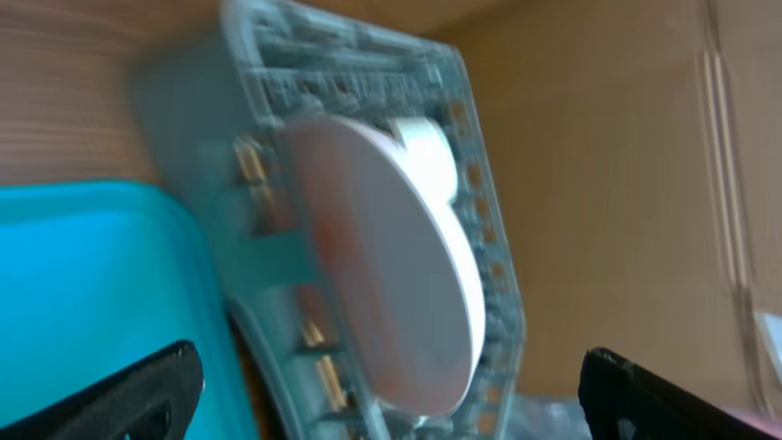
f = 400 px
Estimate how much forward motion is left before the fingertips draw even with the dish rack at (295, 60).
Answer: 29.2 centimetres
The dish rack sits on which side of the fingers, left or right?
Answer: left
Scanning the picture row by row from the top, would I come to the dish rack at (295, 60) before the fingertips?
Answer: yes
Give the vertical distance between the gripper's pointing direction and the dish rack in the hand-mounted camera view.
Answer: 4.7 centimetres up
